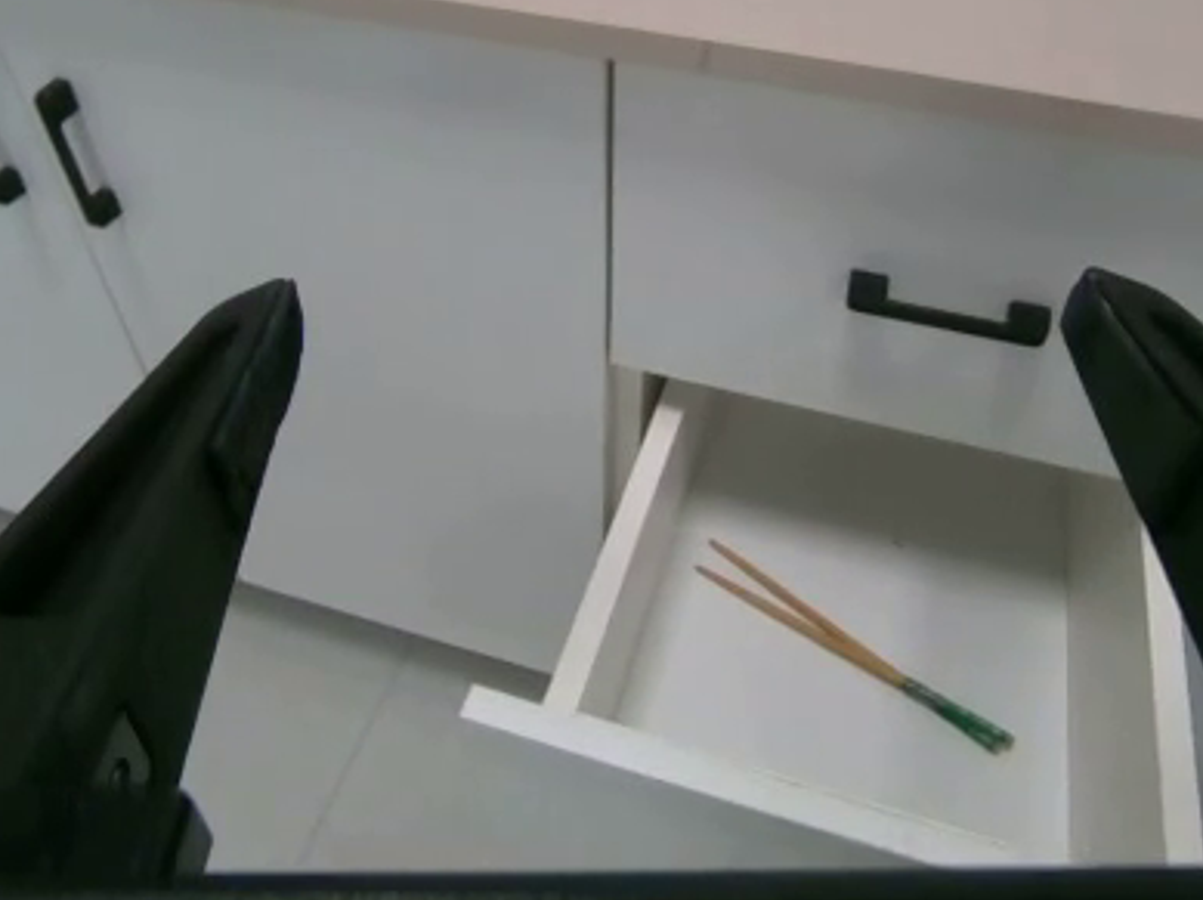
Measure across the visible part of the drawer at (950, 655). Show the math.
True size ~ 32.3 cm
Edge pixels: (594, 573), (1185, 710)
Apparent size = sqrt((1185 - 594)**2 + (710 - 573)**2) = 607 px
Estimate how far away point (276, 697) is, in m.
1.011
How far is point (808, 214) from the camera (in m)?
0.523
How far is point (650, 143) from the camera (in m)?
0.518
